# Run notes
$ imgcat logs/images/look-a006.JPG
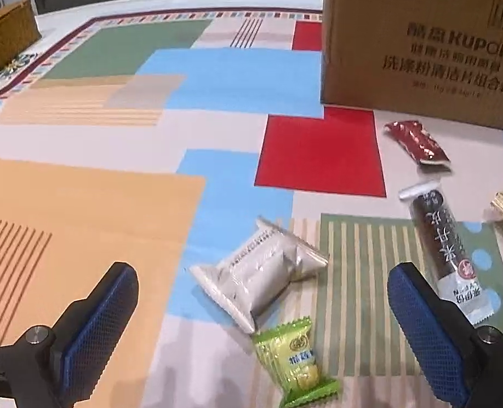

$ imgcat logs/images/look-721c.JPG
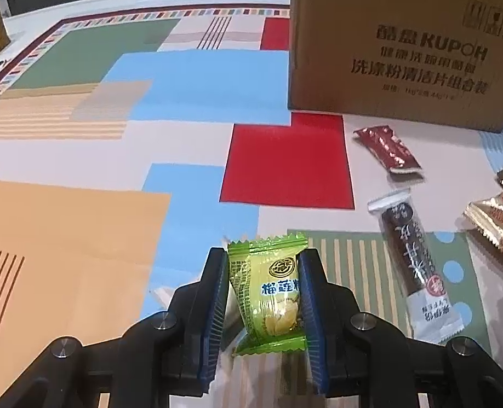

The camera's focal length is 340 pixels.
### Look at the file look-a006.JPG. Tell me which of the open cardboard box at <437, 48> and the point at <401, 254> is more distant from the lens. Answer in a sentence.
The open cardboard box at <437, 48>, it's more distant.

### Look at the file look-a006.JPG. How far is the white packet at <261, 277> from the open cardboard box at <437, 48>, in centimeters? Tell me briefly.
roughly 23.0cm

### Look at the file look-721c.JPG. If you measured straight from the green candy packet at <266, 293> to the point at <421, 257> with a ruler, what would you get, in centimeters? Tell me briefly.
12.0cm

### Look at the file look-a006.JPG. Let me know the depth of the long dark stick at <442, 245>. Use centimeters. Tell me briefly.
Roughly 18.1cm.

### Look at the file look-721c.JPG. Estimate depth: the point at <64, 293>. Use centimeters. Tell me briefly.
19.3cm.

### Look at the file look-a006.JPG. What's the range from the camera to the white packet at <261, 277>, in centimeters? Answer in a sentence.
Its depth is about 16.5cm.

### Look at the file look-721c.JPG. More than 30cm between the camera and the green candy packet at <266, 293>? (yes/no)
No

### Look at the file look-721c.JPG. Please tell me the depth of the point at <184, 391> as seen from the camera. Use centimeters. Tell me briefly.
Close to 6.6cm.

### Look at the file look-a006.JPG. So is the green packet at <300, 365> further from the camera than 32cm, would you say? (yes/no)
No

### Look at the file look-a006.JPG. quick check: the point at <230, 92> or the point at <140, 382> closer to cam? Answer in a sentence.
Pretty sure it's the point at <140, 382>.

